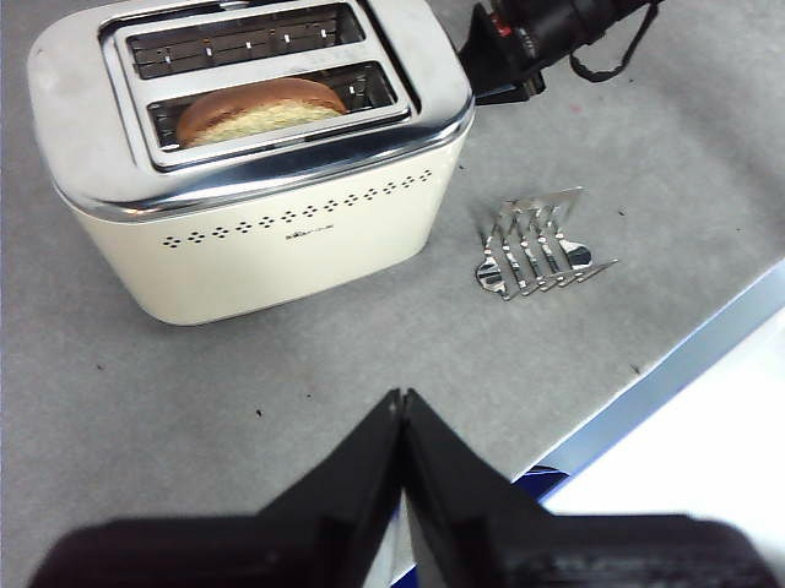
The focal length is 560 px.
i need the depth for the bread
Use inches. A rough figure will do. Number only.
13
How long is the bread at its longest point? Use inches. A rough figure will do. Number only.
4
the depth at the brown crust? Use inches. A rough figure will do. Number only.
12
